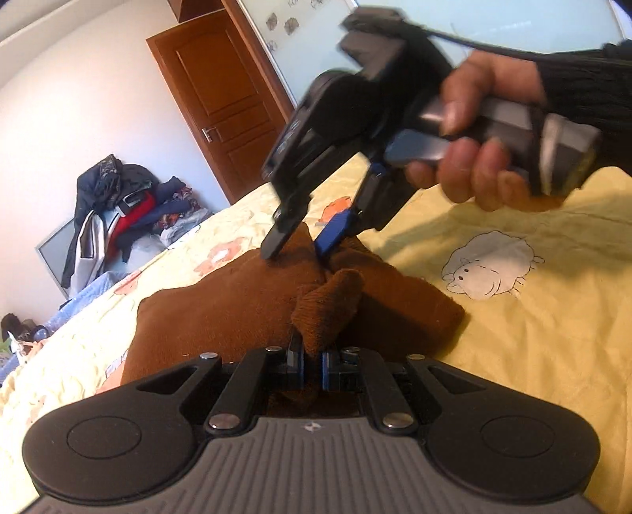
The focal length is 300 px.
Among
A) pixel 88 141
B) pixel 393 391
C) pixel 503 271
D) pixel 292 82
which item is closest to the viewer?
pixel 393 391

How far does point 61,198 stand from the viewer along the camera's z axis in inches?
72.06

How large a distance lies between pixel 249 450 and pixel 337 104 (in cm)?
14.2

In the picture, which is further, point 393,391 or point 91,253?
point 91,253

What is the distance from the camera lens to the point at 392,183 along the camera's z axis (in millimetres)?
184

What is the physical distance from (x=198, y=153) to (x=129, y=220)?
975 millimetres

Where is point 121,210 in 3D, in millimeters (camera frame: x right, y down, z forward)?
(-1297, -375, 1678)

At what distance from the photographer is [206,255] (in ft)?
1.467

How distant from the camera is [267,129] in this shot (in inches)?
102.77

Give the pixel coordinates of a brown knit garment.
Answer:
(237,312)

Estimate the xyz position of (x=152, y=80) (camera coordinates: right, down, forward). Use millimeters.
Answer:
(-1447, -1672, 2003)

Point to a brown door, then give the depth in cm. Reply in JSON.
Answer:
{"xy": [221, 90], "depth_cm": 231.0}

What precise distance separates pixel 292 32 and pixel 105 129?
1.907 metres

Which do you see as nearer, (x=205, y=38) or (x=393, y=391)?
(x=393, y=391)

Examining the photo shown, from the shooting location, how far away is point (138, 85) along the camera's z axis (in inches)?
76.74

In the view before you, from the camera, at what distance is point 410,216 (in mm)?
251

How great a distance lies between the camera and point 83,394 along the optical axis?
0.252 m

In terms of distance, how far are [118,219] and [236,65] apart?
6.002 feet

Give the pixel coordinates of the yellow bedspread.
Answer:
(532, 356)

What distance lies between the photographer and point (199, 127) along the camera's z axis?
230.6 centimetres
